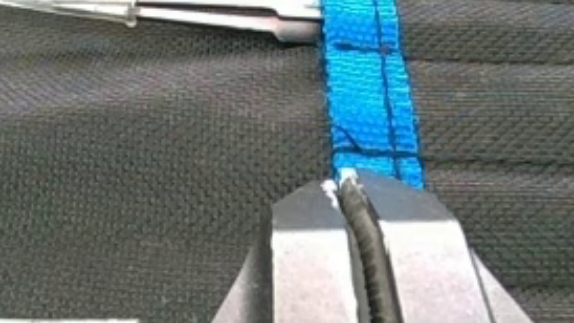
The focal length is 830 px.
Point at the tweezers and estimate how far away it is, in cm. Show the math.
Position in the image: (288, 15)
Opposite edges: (40, 11), (321, 17)
Size in the image = √((321 - 40)² + (17 - 11)²) = 281 px
True size ≈ 5.1 cm
Depth = focal length · true size / size in the image = 830 · 5.1 / 281 = 15.1 cm
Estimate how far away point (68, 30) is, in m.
0.15
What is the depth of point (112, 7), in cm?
14.9
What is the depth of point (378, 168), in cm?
12.4
